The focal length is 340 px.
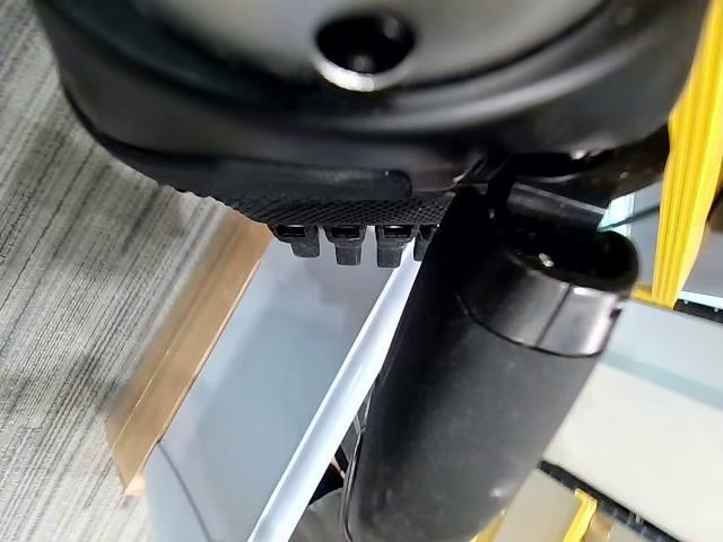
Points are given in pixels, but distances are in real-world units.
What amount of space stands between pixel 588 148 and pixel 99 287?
0.63 m

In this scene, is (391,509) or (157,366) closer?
(391,509)

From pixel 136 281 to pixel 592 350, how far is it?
62.6 cm

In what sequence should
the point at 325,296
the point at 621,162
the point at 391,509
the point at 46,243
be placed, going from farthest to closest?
1. the point at 46,243
2. the point at 325,296
3. the point at 391,509
4. the point at 621,162

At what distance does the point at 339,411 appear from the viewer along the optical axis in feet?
1.01

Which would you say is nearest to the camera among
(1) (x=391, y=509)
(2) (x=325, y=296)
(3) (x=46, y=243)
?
(1) (x=391, y=509)

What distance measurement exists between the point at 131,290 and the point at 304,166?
602 mm

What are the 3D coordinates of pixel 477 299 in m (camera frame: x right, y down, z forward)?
(0.018, 0.003, 0.061)

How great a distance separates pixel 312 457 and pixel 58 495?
1.828ft

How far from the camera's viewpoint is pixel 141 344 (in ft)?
1.85

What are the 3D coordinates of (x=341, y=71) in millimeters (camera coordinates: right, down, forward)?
(-5, -30, 47)

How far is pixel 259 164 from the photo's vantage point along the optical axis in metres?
0.06

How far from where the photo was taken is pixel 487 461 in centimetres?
7.3

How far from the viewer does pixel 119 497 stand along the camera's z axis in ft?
2.01

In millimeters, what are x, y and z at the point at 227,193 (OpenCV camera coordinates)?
(-29, -18, 67)

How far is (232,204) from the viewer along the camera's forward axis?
94 mm

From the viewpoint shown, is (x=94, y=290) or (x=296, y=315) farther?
(x=94, y=290)

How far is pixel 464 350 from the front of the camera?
2.55 inches

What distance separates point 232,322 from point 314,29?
493mm

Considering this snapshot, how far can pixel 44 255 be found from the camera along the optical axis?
0.46 m

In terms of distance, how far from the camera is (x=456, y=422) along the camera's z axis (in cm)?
7.0

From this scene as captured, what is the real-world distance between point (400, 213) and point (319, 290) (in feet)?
0.99

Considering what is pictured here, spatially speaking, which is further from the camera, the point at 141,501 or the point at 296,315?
the point at 141,501
